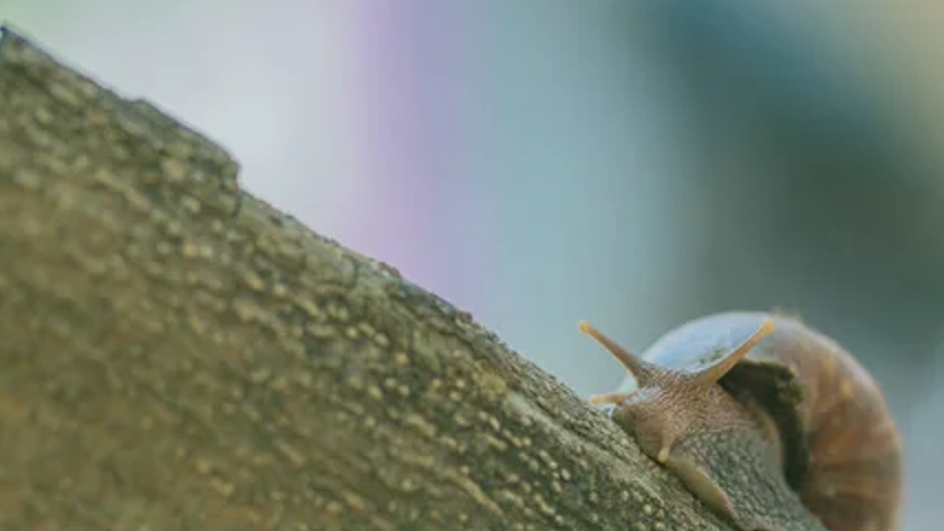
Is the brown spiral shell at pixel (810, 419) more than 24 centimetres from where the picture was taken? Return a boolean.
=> False
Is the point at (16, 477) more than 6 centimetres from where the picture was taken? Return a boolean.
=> True
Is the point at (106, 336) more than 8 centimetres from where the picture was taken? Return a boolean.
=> True
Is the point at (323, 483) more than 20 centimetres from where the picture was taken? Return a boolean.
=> False
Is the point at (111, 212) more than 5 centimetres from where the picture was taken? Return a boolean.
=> True
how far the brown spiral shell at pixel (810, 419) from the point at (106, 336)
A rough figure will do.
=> Roughly 10 centimetres.
